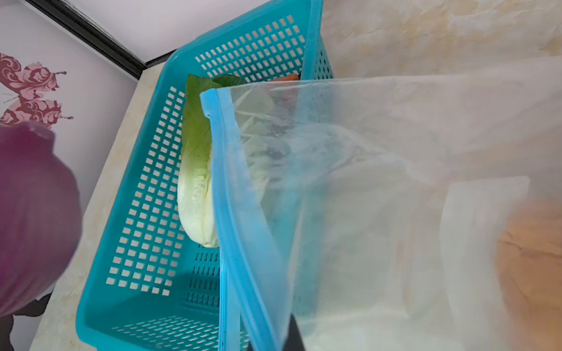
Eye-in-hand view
| front-most of the surface at (185,25), the surface at (338,68) | surface at (338,68) |
| deeper of the surface at (36,9) and the surface at (282,21) | surface at (36,9) |
| depth to the surface at (193,337) (cm) | 30.9 |
| distance from the surface at (338,68) to the surface at (36,9) (cm) | 65.0 |
| lens-to-surface at (505,10) distance (cm) | 32.3 |
| the surface at (23,16) ↔ the surface at (505,10) distance (cm) | 81.4 |
